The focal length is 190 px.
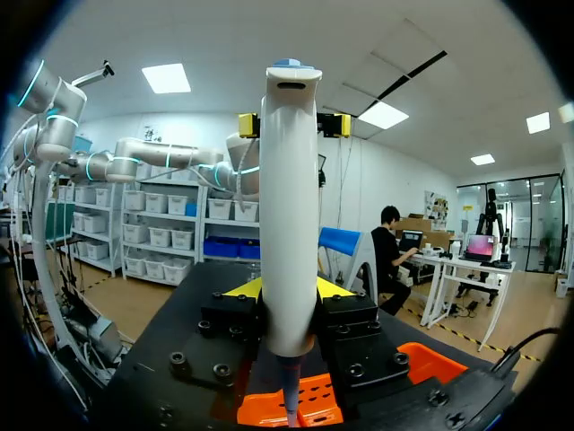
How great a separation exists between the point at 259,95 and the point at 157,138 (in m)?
1.769

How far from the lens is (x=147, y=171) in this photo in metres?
1.863

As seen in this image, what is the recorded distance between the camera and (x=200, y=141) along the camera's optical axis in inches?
99.25

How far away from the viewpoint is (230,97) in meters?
2.220

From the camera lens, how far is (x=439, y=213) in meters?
3.837

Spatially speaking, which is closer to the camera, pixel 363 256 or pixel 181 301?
pixel 363 256

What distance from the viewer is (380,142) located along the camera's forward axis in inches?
129.39

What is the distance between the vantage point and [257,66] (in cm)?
162.5

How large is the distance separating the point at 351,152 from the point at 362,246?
10.151ft

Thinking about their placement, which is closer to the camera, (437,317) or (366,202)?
(437,317)

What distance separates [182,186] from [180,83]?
142.3 centimetres

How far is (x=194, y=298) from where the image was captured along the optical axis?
1.716 feet

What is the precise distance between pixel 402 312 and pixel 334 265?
4.615 ft

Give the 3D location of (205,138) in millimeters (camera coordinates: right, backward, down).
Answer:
(-1299, -2544, -1098)

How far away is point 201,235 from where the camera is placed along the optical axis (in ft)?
6.637

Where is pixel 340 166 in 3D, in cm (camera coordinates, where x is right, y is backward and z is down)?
(83.9, -308.1, -74.7)

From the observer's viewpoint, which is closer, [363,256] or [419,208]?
[363,256]
